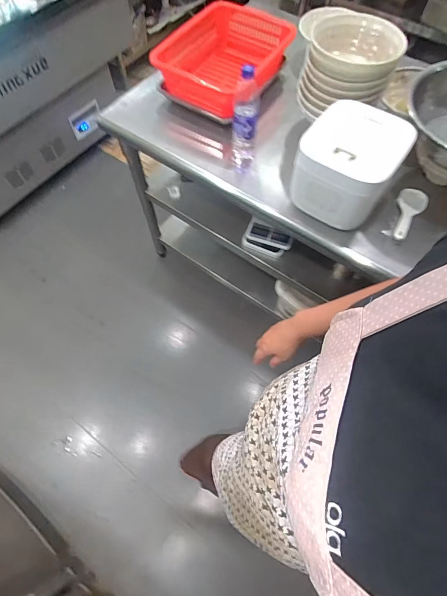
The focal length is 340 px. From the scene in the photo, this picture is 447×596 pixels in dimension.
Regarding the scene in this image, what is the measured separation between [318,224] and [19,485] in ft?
4.607

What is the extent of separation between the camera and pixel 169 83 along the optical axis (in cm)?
98.1

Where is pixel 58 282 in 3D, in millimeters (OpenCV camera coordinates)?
(-871, -83, 1794)

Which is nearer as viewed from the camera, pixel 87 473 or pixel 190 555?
pixel 190 555

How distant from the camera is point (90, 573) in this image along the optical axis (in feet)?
3.839

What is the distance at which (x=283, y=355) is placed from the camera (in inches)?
25.87

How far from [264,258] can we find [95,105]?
1418 millimetres

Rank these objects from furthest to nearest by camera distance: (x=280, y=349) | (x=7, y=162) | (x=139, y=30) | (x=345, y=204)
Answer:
(x=139, y=30) > (x=7, y=162) > (x=345, y=204) > (x=280, y=349)

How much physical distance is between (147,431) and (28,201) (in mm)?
1452

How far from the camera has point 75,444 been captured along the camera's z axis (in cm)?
140.9

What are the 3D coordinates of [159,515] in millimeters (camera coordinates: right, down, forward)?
(-245, 830, 1302)

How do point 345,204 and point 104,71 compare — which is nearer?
point 345,204

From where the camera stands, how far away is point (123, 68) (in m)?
2.243

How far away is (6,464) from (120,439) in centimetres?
41.7

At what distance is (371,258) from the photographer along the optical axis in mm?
799

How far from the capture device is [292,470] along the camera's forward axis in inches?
11.81

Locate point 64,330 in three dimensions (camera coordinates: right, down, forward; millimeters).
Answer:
(-761, 154, 1632)

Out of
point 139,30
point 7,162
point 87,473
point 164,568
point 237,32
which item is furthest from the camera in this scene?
point 139,30

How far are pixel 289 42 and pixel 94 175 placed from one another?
142.7 cm

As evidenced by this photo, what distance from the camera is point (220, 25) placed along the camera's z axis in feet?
3.619

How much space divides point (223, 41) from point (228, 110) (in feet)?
1.278

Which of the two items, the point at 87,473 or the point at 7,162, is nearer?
the point at 87,473

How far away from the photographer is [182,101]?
101.7 cm
